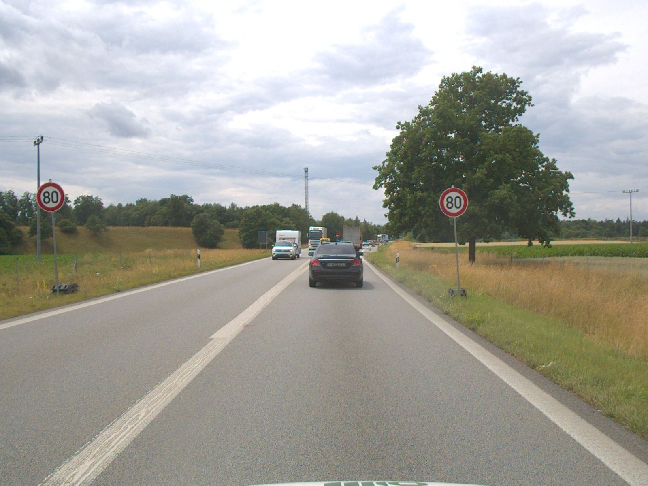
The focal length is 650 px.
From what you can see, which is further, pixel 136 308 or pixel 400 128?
pixel 400 128

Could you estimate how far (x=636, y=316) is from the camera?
11.4 meters

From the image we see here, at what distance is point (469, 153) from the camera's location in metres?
38.0

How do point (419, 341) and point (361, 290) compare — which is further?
point (361, 290)

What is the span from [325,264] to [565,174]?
2600 cm

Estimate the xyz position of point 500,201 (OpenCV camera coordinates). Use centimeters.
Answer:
(974, -216, 3578)

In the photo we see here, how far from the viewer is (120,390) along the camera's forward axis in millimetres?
6821

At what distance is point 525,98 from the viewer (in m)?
40.8

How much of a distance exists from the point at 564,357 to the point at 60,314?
1005cm

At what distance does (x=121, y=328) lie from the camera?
11.5 metres

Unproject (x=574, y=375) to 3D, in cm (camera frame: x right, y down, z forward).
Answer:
(280, 141, 725)

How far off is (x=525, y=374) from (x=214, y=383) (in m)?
3.55

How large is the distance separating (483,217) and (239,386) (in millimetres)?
30546

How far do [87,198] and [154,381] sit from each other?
11598 millimetres

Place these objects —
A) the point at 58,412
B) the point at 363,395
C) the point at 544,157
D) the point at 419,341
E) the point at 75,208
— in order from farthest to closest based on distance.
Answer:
the point at 544,157
the point at 75,208
the point at 419,341
the point at 363,395
the point at 58,412

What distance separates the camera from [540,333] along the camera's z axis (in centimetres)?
1076

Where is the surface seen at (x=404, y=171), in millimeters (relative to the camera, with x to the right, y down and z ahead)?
(4912, -4110, 39608)

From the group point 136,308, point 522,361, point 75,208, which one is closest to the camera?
point 522,361

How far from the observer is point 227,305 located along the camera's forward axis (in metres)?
15.7

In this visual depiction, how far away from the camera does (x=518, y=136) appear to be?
127 feet

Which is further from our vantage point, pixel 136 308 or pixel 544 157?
pixel 544 157

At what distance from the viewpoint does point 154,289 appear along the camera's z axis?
2068 centimetres

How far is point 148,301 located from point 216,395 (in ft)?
34.3
